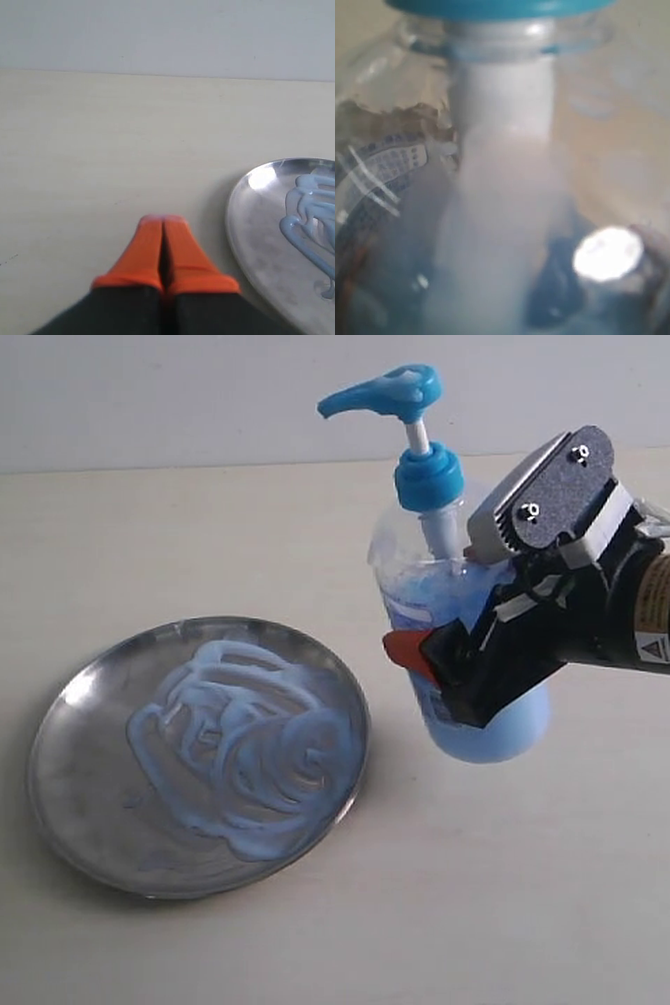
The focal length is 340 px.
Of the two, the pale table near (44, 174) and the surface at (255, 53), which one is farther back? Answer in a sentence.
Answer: The surface at (255, 53) is farther.
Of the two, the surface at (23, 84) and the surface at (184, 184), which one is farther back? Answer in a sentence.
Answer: The surface at (23, 84) is farther.
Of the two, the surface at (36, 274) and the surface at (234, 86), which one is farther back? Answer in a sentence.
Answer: The surface at (234, 86) is farther.
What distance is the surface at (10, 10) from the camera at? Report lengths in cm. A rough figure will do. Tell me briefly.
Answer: Somewhere near 55 centimetres.
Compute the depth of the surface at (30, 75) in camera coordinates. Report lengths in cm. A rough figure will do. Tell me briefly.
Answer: Looks like 60 centimetres.
